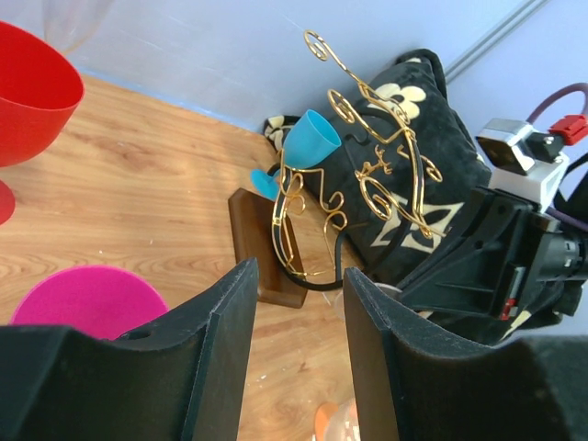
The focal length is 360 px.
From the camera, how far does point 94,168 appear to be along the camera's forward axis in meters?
0.449

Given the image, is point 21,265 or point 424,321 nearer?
point 424,321

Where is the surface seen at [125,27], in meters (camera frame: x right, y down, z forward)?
(-0.251, -0.283, 0.510)

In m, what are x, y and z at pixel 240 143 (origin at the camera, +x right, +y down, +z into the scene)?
(-0.123, -0.165, 0.741)

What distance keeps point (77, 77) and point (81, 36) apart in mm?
133

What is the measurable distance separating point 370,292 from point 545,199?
24.7 centimetres

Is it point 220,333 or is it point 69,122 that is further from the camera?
point 69,122

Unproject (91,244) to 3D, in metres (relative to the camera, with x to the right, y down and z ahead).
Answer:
(-0.228, 0.023, 0.390)

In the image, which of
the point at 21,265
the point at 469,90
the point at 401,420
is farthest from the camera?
the point at 469,90

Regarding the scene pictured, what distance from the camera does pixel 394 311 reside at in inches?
3.67

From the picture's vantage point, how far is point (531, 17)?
0.838 m

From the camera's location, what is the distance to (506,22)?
85.8 cm

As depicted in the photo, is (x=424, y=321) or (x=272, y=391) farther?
(x=272, y=391)

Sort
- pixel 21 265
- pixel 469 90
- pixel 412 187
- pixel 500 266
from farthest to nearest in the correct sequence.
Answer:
pixel 469 90
pixel 412 187
pixel 21 265
pixel 500 266

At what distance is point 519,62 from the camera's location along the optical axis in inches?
33.54

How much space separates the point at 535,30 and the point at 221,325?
1055 millimetres

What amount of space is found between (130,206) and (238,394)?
40.3cm

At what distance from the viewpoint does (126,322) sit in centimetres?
22.9

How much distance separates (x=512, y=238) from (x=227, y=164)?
1.651 feet

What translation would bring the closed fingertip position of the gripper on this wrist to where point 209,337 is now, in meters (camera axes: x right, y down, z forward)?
(-0.019, 0.006, -0.072)

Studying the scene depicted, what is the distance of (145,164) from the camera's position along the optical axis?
51.7 cm

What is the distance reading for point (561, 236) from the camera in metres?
0.300

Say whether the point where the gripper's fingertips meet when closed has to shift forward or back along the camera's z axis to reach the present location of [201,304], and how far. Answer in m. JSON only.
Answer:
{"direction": "back", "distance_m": 0.054}

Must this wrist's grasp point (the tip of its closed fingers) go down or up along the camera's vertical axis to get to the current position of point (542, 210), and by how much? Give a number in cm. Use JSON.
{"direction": "up", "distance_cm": 2.9}

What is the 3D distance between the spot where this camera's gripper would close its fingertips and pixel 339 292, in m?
0.552

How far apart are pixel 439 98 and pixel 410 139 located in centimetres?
37.6

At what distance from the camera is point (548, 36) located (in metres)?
0.818
